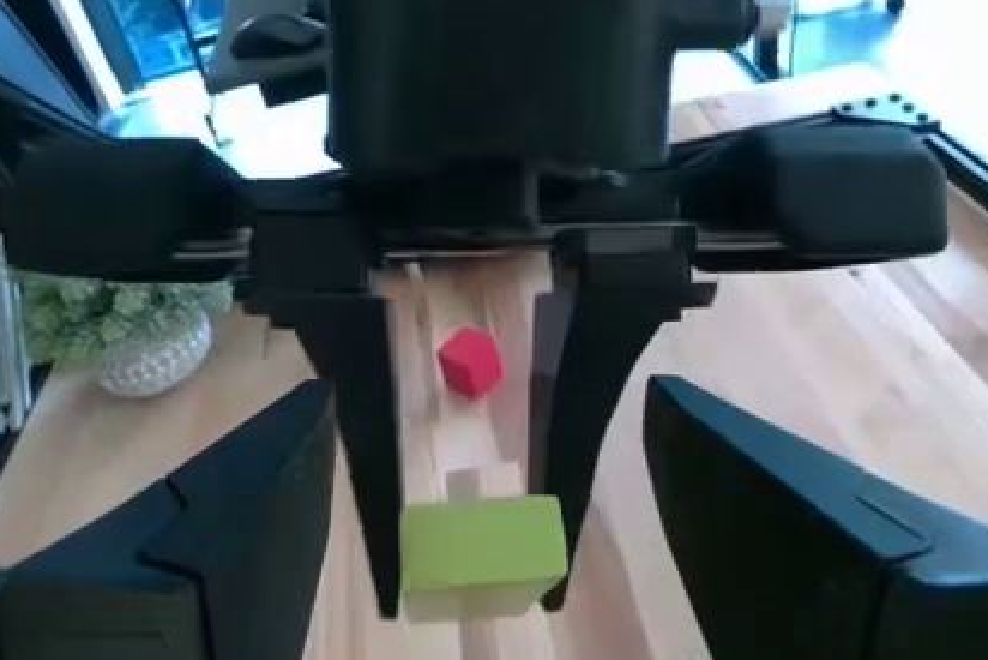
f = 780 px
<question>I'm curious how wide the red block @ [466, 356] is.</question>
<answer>0.040 meters</answer>
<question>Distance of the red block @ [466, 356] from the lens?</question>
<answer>0.513 meters</answer>
